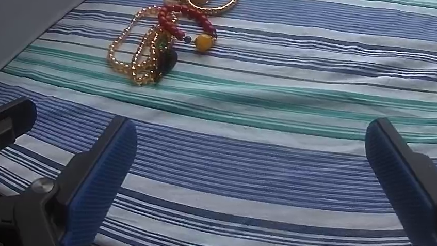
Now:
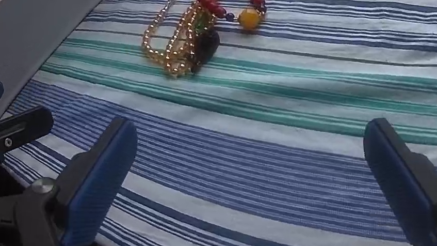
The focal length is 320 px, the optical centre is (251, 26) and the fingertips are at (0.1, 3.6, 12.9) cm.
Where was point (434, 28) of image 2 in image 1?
[351, 57]
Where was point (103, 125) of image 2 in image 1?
[75, 124]
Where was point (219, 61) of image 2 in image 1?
[177, 74]
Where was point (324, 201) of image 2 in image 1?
[272, 181]
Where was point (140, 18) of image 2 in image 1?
[103, 35]
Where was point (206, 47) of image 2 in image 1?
[166, 63]
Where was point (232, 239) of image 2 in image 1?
[197, 215]
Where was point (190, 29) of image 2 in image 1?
[153, 46]
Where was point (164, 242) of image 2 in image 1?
[135, 222]
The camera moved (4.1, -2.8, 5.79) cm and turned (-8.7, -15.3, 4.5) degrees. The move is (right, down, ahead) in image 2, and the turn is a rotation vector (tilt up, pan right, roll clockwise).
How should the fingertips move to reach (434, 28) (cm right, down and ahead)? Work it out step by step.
Match in image 1: (351, 57)
Lens distortion: significant, but it mostly cancels in the depth
Without the rotation = (351, 57) rotated by (8.7, 15.3, -4.5) degrees = (456, -4)
Disparity in y = -4 - 28 = -32 px
Pixels from centre = -4 - 26 = -30 px
Depth = (focal length * move down - pixels from centre * move ahead) / disparity = (320 * (-2.8) - (-30) * 5.79) / (-32) = (-896 - (-173.7)) / (-32) = -722.3 / (-32) = 22.6 cm
Right of the camera ~ 14.7 cm
Down from the camera ~ 0.1 cm
From the fingertips = (right, down, depth) - fingertips = (14.7, 0.1, 22.6) - (0.1, 3.6, 12.9) = (14.6, -3.5, 9.7) cm
Is that point where the fingertips would close? no
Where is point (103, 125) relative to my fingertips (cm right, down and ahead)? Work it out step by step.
Match in image 1: (75, 124)
Lens distortion: too large to triangulate
Depth ~ 24.7 cm
Right of the camera ~ -12.8 cm
Down from the camera ~ 8.6 cm
From the fingertips = (right, down, depth) - fingertips = (-12.8, 8.6, 24.7) - (0.1, 3.6, 12.9) = (-12.9, 5.0, 11.8) cm
Is that point where the fingertips would close? no
